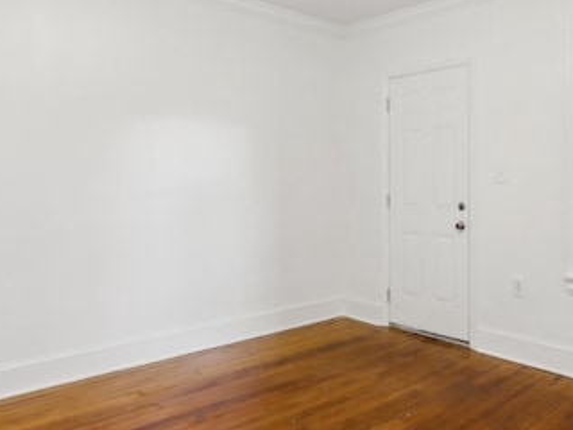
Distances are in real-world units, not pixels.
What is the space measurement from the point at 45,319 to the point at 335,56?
3088 mm

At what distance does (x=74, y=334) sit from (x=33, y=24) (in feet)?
6.10

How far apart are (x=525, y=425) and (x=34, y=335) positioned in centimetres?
277

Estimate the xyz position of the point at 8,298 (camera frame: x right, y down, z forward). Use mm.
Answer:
(-1563, 460, 3353)

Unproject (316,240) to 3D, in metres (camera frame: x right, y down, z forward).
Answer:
(0.27, 0.21, 4.82)

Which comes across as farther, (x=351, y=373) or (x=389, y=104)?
(x=389, y=104)

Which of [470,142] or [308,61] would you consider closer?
[470,142]

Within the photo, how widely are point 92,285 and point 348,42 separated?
289 centimetres

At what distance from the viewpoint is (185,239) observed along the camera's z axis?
4.04 m

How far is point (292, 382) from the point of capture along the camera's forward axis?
3484mm

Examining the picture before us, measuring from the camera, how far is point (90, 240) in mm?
3623

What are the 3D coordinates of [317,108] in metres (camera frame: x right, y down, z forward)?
(0.28, -0.93, 4.79)

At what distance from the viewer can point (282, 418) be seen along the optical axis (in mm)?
2996

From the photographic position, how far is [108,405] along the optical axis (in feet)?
10.6

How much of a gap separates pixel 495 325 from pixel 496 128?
137 cm

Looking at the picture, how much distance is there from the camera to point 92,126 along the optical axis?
3.59 meters

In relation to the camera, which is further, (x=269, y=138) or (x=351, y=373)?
(x=269, y=138)

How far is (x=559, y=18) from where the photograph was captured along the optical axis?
3.39 metres

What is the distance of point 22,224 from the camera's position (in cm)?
337

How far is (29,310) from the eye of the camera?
11.2ft

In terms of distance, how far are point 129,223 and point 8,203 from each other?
28.6 inches
